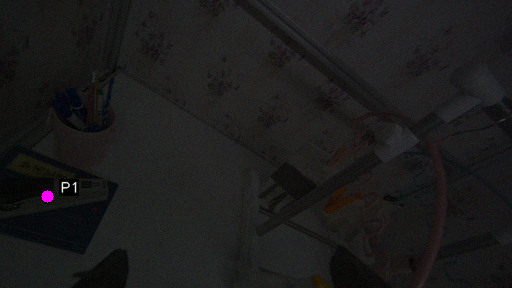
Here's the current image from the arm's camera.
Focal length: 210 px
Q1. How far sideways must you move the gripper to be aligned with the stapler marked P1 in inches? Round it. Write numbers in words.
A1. left eleven inches

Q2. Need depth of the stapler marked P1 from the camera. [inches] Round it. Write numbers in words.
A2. thirteen inches

